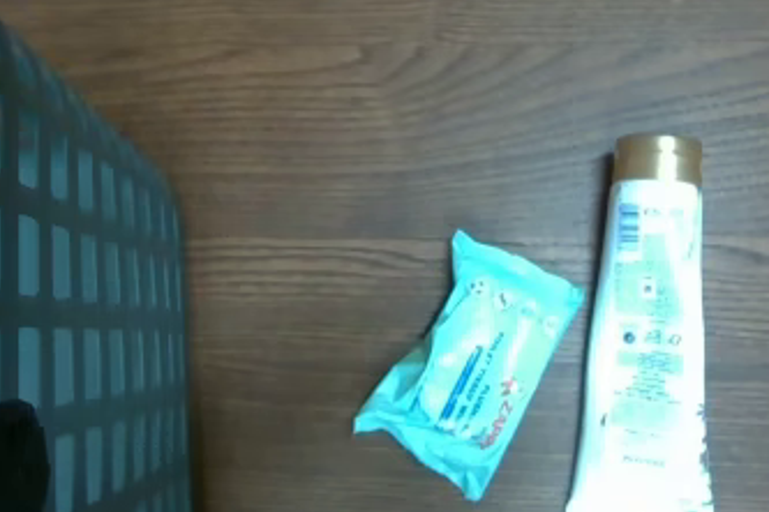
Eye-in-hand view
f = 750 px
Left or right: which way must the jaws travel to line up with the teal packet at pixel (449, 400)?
right
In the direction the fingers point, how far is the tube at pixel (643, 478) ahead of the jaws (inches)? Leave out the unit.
8.1
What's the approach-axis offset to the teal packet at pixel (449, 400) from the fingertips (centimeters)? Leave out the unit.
23.6
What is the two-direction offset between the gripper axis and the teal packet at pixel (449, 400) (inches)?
right: 0.4; down: 8.2
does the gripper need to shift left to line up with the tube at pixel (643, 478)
no
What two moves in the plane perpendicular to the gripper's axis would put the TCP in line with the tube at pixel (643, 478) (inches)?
right: 4.4; down: 9.3
